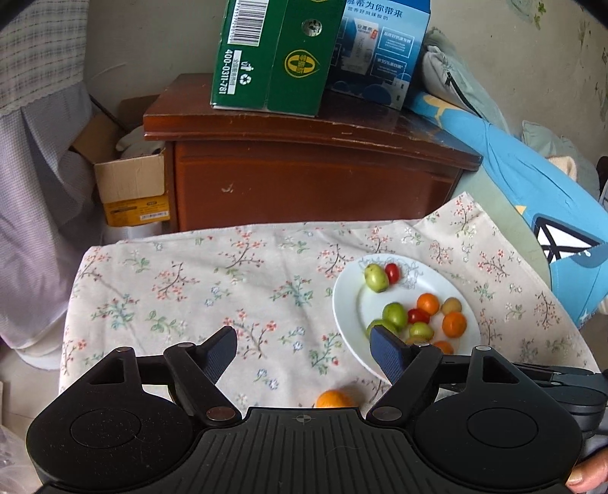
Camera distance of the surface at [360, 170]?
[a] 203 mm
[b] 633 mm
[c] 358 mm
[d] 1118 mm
c
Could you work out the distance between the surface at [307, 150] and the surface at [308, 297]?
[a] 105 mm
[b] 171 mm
b
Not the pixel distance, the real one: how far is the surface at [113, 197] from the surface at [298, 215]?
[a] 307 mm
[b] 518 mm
a
